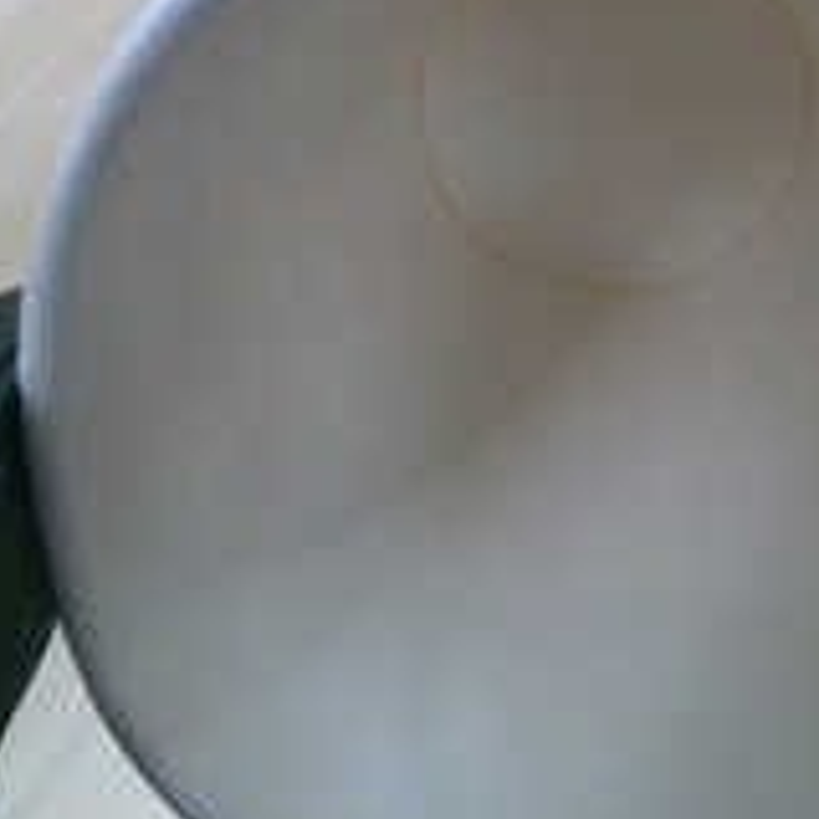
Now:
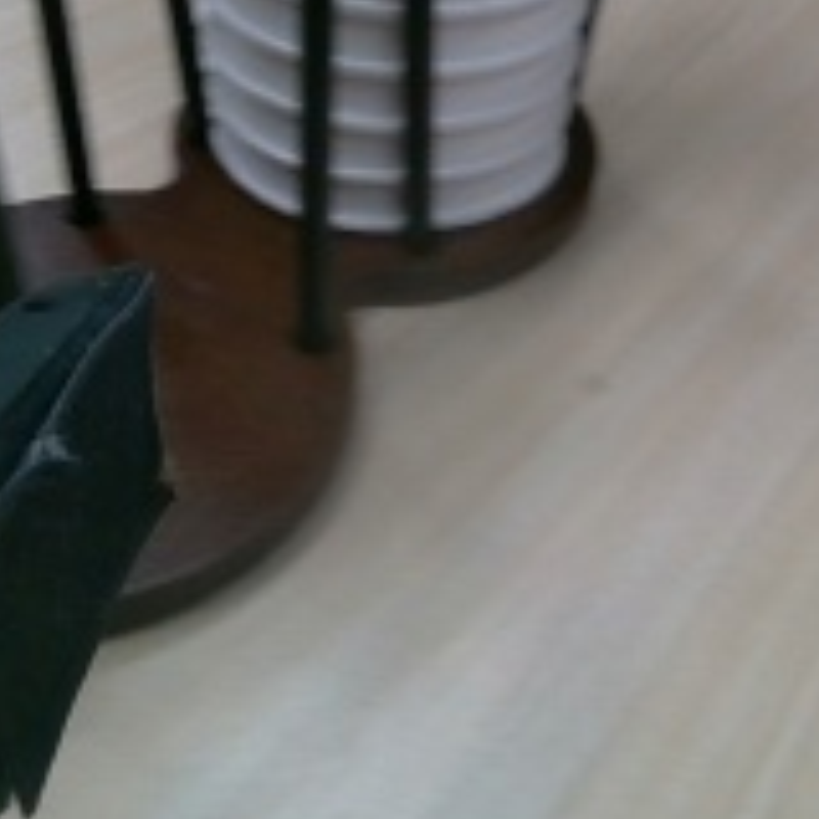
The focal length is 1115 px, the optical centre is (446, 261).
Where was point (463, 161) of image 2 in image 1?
out of view
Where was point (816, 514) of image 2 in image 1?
out of view
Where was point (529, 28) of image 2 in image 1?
out of view
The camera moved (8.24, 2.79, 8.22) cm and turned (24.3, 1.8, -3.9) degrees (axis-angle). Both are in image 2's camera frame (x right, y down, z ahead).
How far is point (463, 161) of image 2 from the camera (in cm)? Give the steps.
Same point in image 1: out of view, so can't triangulate
Depth: about 24.0 cm
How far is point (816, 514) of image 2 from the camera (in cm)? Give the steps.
Same point in image 1: out of view, so can't triangulate
Depth: about 21.5 cm
